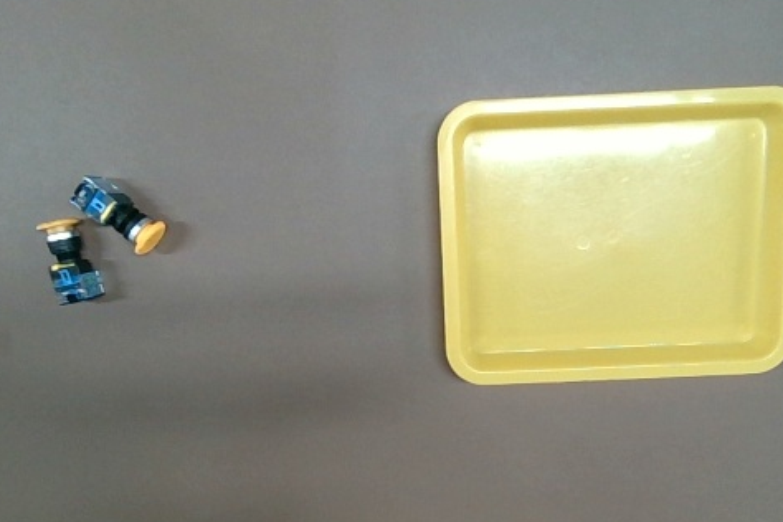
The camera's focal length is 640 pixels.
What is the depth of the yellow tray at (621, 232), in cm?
59.5
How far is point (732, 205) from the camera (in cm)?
60.4
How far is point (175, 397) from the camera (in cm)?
65.8
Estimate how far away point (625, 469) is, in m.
0.662
